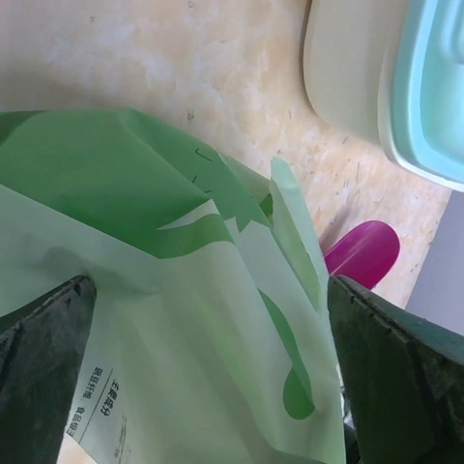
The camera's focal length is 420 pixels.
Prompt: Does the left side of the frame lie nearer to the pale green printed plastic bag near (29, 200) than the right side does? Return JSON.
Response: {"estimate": "yes"}

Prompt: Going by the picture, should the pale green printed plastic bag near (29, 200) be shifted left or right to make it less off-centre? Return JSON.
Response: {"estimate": "right"}

